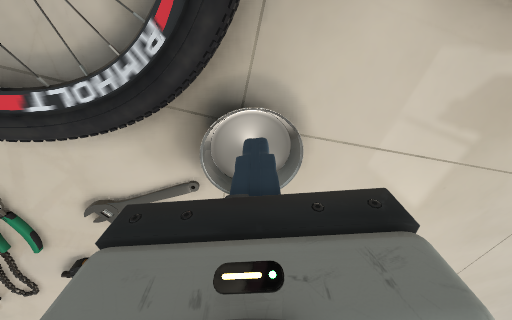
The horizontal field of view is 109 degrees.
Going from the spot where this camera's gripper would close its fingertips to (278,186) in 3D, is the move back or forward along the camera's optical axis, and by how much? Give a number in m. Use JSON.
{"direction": "back", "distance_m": 0.062}

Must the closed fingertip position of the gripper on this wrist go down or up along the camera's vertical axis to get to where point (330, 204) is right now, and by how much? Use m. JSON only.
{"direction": "down", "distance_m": 0.027}

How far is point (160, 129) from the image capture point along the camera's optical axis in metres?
0.278

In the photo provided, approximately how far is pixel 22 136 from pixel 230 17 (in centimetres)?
27.3

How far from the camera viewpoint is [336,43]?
0.240 m

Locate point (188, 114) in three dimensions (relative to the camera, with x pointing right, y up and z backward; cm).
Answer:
(-9.8, 6.6, -27.0)

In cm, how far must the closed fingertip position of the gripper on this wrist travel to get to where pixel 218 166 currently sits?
15.7

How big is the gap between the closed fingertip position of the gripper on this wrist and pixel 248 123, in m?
0.118

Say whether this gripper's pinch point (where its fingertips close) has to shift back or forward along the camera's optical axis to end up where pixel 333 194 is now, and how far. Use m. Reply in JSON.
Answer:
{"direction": "back", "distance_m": 0.089}

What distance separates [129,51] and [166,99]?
0.055 m

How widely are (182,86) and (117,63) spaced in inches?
2.62

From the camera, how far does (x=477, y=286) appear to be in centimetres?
67.8

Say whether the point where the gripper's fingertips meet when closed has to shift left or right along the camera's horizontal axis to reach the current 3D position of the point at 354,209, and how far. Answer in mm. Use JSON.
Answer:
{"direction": "right", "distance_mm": 35}

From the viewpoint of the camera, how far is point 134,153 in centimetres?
29.4

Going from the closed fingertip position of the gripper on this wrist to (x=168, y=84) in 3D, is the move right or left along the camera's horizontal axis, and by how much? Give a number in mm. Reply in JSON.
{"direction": "left", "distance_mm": 97}

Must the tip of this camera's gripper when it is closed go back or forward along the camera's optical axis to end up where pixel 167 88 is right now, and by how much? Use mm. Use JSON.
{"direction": "forward", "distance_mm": 45}

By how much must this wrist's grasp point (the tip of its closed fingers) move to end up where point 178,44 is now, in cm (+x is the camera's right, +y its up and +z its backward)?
(-7.7, 10.3, -2.0)

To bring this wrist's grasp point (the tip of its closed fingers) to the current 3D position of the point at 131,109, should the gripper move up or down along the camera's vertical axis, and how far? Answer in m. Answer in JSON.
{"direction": "up", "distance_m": 0.048}

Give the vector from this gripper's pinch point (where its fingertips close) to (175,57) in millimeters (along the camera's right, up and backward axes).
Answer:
(-82, 94, -25)

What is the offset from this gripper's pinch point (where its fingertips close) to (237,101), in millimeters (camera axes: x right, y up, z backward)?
(-27, 73, -103)
